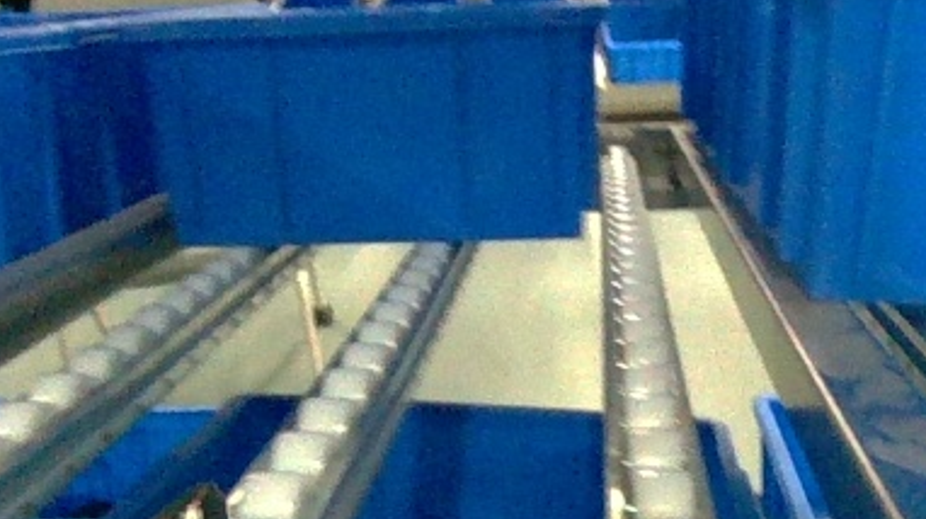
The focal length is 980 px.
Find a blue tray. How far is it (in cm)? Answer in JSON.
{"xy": [316, 127], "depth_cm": 72.6}
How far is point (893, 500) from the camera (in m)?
0.306
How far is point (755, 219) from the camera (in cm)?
65.6
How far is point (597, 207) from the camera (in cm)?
79.2
